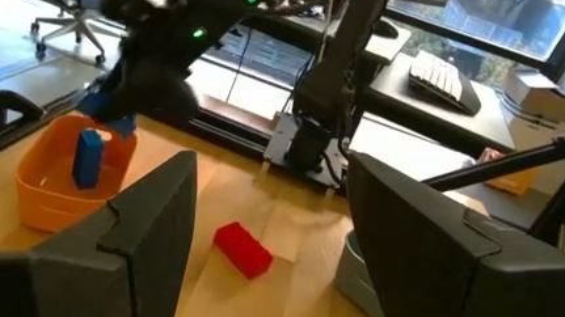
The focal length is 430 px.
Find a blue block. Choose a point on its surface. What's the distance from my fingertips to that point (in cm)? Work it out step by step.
Where the fingertips would meet: at (274, 172), depth ~ 11.0 cm
Blue block: at (89, 144), depth ~ 50.3 cm
Ahead = object depth - fingertip depth = 50.3 - 11.0 = 39.3 cm
Right of the fingertips ~ -18.2 cm
Down from the fingertips ~ 3.6 cm
Total distance = sqrt(ahead**2 + right**2 + down**2) = sqrt(39.3**2 + (-18.2)**2 + 3.6**2) = 43.5 cm
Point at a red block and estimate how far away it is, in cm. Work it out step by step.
Location: (240, 246)
Edge pixels: (219, 228), (264, 270)
Size in pixels = sqrt((264 - 219)**2 + (270 - 228)**2) = 62 px
Physical size ~ 6.8 cm
Depth = focal length * physical size / size in pixels = 430 * 6.8 / 62 = 47.2 cm
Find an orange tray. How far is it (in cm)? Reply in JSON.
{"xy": [54, 205], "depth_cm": 41.3}
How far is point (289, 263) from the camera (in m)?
0.500
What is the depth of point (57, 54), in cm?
306.0
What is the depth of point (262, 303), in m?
0.437
